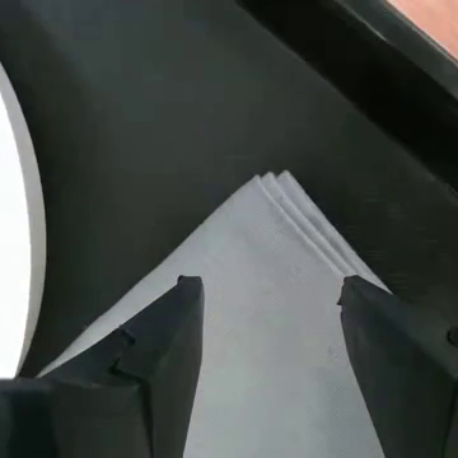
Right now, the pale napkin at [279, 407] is 5.4 centimeters from the gripper tips.
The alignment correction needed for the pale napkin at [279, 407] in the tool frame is 0.2 centimeters right and 5.2 centimeters down.
